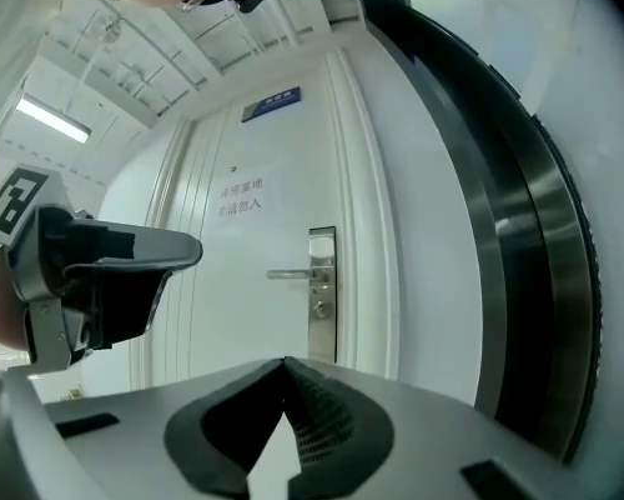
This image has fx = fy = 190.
**Quick one: depth of the blue sign at (273, 104)? Answer in centimetres.**
71.1 cm.

**Distance from point (267, 325) to the blue sign at (273, 104)? Answer in centimetres.**
87.3 cm.

**For the log: distance between point (237, 301) and point (145, 263)? Answer in centimetres.**
45.4 cm.

**Which has the larger depth value, point (237, 301) or point (375, 266)?**
Point (237, 301).

**Find the real distance, not the image one, between point (300, 196) and point (456, 233). Answer in centimetres.**
40.9 cm.

**Where along the depth axis is point (300, 196), counting from the camera? Answer in centimetres.**
55.0 cm.

**Determine the distance from point (356, 143) to point (375, 266). Answer in centimetres.**
34.1 cm.

